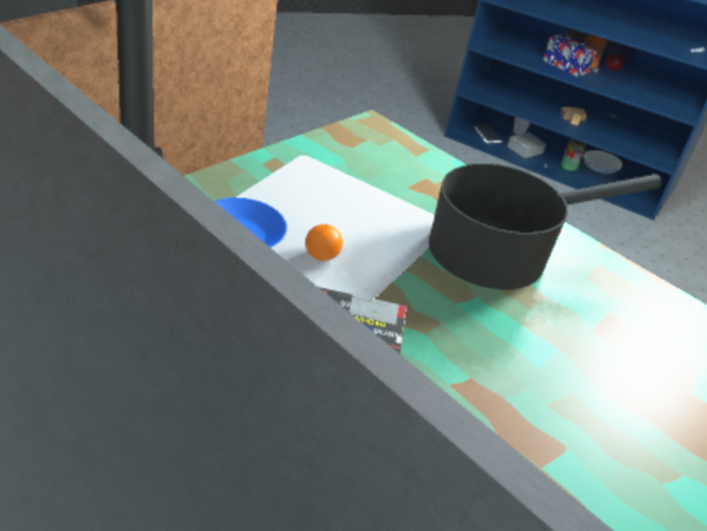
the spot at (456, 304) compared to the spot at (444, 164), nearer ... spot at (456, 304)
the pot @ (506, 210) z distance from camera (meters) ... 1.45
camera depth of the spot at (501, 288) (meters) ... 1.33
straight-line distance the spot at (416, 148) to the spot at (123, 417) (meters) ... 1.10
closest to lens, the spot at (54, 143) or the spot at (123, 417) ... spot at (54, 143)
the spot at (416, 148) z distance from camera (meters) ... 1.65
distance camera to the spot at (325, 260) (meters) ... 1.30
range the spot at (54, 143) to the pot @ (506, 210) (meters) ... 1.01
